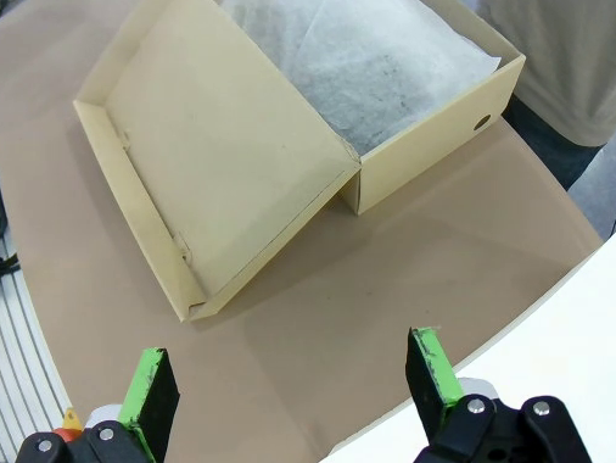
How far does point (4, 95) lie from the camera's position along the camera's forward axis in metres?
0.580

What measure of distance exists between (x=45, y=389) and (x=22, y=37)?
24.03 inches

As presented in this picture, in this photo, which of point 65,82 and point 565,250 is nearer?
point 565,250

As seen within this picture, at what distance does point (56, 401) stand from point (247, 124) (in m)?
0.488

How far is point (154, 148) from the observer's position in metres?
0.491

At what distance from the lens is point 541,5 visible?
1.491ft

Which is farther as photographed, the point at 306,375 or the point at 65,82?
the point at 65,82

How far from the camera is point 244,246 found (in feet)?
1.363

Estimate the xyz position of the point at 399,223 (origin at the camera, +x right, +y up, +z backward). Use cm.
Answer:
(9.5, 0.8, -45.0)

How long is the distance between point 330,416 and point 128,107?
1.419ft

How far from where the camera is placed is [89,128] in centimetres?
48.4

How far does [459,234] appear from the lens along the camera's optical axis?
17.34 inches

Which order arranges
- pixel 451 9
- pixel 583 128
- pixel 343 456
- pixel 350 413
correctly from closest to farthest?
pixel 343 456, pixel 350 413, pixel 451 9, pixel 583 128

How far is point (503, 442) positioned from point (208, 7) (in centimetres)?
47.7

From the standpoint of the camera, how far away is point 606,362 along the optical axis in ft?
1.164

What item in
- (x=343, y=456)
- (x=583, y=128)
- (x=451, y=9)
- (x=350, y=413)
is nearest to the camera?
(x=343, y=456)

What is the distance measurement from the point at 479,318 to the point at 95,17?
71.3 cm

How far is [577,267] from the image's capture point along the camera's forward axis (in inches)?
15.47

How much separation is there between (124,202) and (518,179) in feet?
1.421

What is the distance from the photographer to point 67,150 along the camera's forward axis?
0.523 m

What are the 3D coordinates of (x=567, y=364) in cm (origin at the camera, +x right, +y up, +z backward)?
(18.0, -9.2, -25.8)

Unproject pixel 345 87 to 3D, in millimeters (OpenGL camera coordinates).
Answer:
(37, 142, -418)
